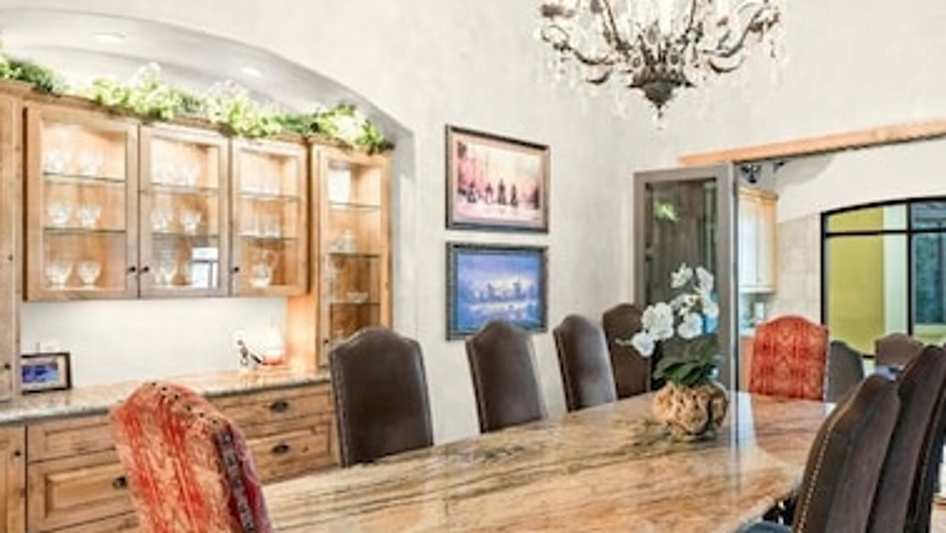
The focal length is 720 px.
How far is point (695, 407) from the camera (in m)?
2.627
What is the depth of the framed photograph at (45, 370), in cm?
318.4
